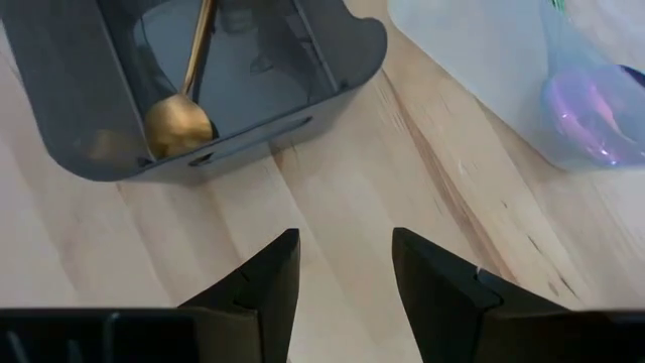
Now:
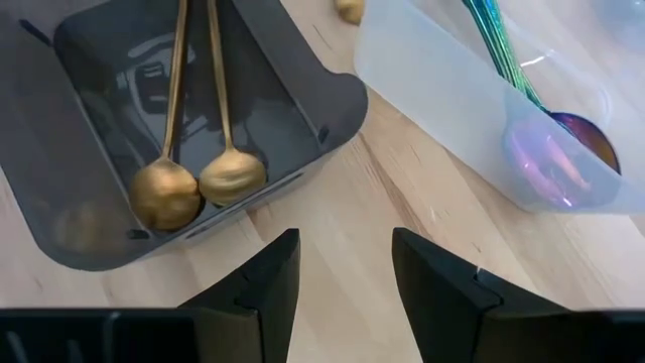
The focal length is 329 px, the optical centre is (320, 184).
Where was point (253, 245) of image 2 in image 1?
[277, 186]
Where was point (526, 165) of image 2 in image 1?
[564, 116]
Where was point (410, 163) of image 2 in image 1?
[440, 114]
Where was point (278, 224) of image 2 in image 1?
[303, 169]
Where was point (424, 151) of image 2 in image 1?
[455, 102]
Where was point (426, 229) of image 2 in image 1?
[453, 183]
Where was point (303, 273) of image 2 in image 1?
[325, 218]
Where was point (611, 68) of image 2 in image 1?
out of view
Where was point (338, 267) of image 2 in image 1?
[360, 214]
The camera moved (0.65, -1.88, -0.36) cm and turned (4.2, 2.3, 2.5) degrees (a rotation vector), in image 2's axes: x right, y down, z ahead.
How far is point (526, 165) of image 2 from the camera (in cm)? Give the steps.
Match in image 1: (564, 116)
Lens distortion: small
With the camera's turn undone = (564, 116) rotated by (-4.2, -2.3, -2.5) degrees = (539, 133)
Disparity in y = 133 - 165 = -32 px
Pixels from centre = 133 - 184 = -51 px
Depth = (focal length * move down - pixels from centre * move ahead) / disparity = (329 * (-1.88) - (-51) * (-0.36)) / (-32) = (-618.52 - 18.36) / (-32) = -636.88 / (-32) = 19.9 cm
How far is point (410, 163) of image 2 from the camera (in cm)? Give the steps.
Match in image 1: (440, 114)
Lens distortion: small
With the camera's turn undone = (440, 114) rotated by (-4.2, -2.3, -2.5) degrees = (421, 135)
Disparity in y = 135 - 163 = -28 px
Pixels from centre = 135 - 184 = -49 px
Depth = (focal length * move down - pixels from centre * move ahead) / disparity = (329 * (-1.88) - (-49) * (-0.36)) / (-28) = (-618.52 - 17.64) / (-28) = -636.16 / (-28) = 22.7 cm
